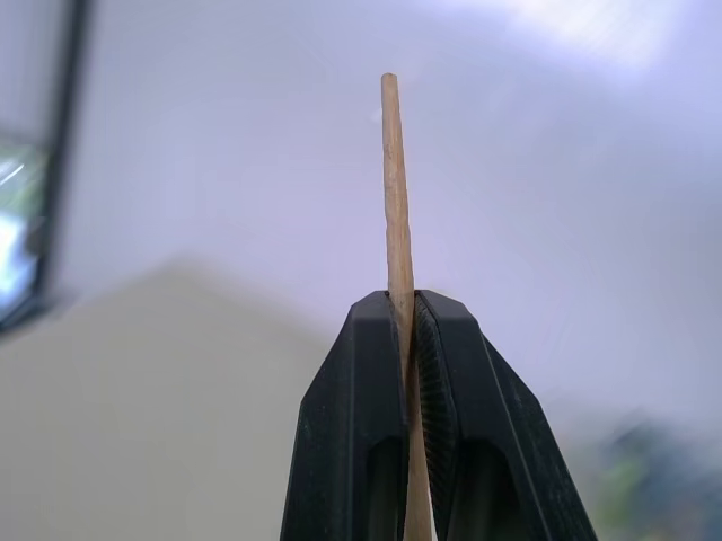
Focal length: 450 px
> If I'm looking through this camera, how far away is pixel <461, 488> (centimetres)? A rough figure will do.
around 6 cm
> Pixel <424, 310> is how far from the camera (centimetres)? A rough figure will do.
around 8 cm
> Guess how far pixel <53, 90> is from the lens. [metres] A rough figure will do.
around 0.79 m
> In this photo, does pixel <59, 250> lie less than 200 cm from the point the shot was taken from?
yes
